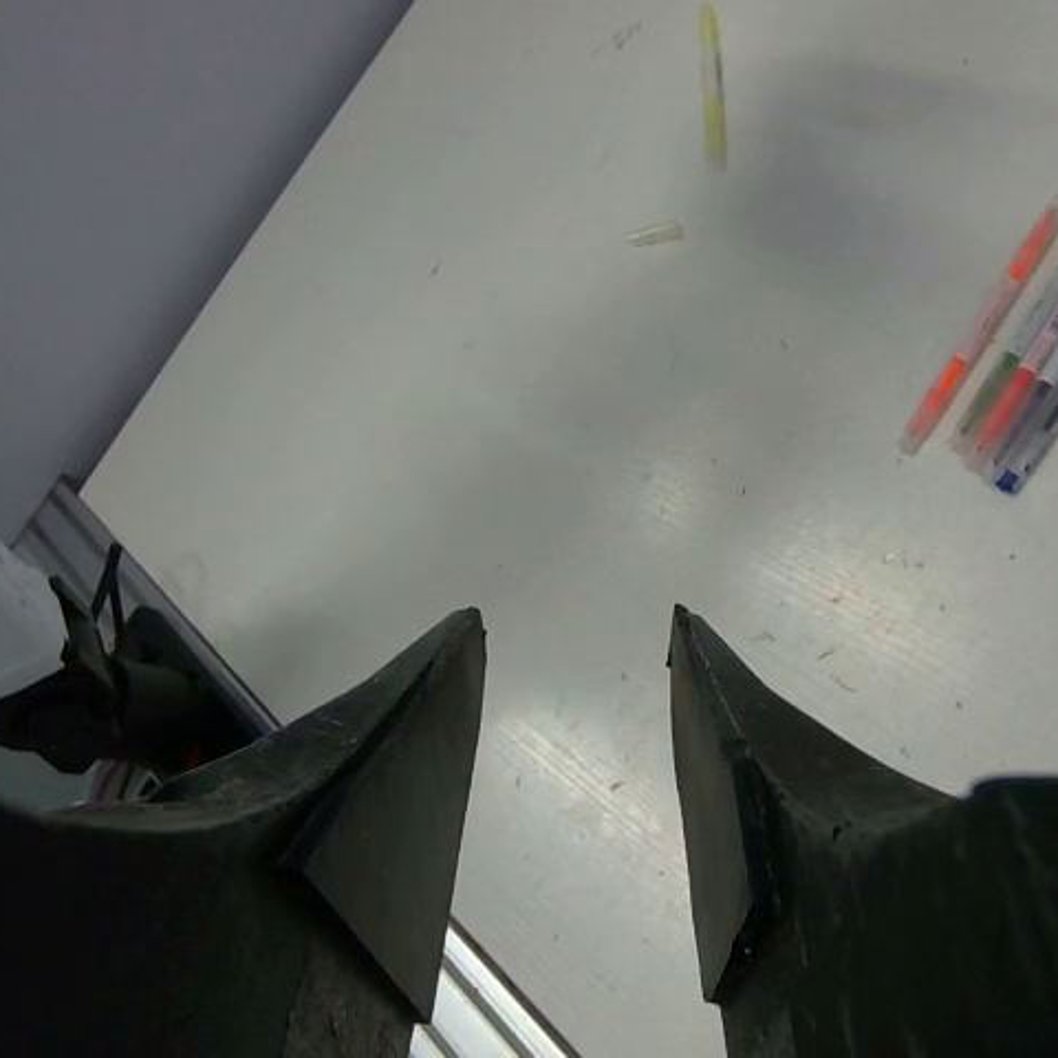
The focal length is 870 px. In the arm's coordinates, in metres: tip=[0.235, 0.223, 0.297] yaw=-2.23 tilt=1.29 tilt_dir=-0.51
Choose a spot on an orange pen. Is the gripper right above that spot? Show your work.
Orange pen: pixel (1050, 225)
Spot straight below the gripper: (883, 782)
Error right in the picture ≈ 0.113 m
Error up in the picture ≈ 0.264 m
Picture right, in the arm's axes = (cos(yaw), sin(yaw)) = (cos(-2.23), sin(-2.23)) = (-0.612, -0.790)
Picture up, in the arm's axes = (-sin(yaw), cos(yaw)) = (0.790, -0.612)
Move = error right × picture right + error up × picture up = 0.113 × (-0.612, -0.790) + 0.264 × (0.790, -0.612) = (0.139, -0.251) m
Target = tip + move = (0.235, 0.223) + (0.139, -0.251) = (0.374, -0.028) m
Length of the move = √(0.139² + (-0.251)²) = 0.287 m
Lined up (within 0.02 m)? 0.287 ≥ 0.02, so no
